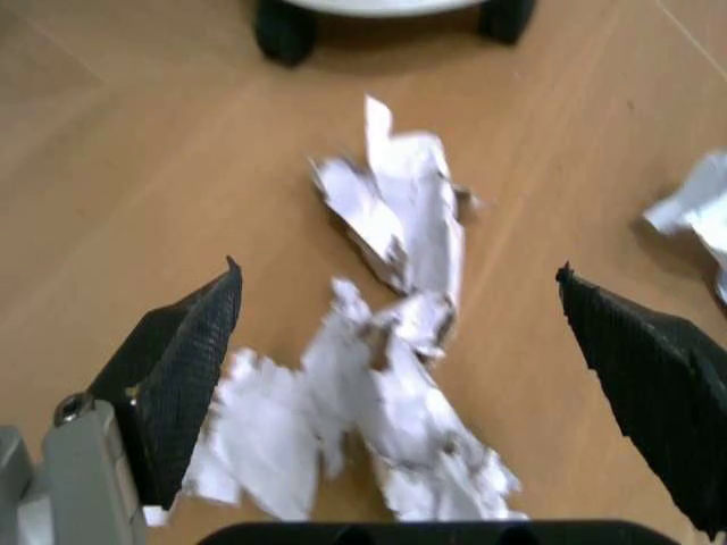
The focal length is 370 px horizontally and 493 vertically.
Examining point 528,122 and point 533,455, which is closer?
point 533,455

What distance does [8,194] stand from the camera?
36.8 cm

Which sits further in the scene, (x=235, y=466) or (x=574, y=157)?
(x=574, y=157)

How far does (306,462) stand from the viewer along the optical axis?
230 millimetres

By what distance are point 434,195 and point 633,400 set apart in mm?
176

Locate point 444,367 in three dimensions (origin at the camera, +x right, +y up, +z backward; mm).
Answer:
(59, -49, -259)

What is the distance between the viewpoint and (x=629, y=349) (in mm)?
91

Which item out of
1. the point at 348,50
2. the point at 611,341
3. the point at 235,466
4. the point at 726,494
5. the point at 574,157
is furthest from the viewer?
the point at 348,50

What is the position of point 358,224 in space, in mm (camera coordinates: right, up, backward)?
(-2, 28, -266)

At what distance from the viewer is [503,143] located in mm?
347

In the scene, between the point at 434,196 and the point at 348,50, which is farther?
the point at 348,50

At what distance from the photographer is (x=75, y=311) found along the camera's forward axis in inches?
11.88

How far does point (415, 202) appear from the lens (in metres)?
0.262

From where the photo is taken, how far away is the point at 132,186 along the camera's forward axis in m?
0.360

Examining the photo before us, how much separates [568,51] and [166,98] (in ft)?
1.496

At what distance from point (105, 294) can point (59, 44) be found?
36.2cm

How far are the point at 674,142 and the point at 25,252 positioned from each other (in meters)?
0.605

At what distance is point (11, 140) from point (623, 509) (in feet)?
2.042

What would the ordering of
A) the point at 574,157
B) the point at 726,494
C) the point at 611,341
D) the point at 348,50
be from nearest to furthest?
the point at 726,494, the point at 611,341, the point at 574,157, the point at 348,50

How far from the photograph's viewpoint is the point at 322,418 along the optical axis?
0.780 feet

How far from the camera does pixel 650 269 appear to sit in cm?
27.9

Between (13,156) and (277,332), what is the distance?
36.3 centimetres

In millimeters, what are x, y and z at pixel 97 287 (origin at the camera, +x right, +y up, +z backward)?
(-228, -8, -311)
